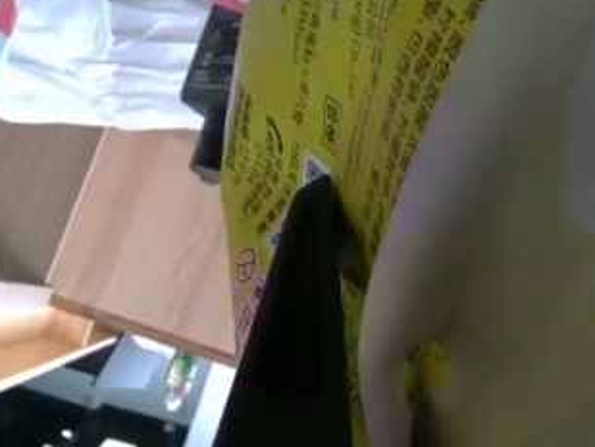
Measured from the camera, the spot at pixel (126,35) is 15.8 inches away.
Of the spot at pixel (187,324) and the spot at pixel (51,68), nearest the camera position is the spot at pixel (51,68).
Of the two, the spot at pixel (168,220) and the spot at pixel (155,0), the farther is the spot at pixel (168,220).
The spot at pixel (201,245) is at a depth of 31.0 inches.
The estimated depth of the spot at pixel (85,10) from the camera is 14.4 inches.
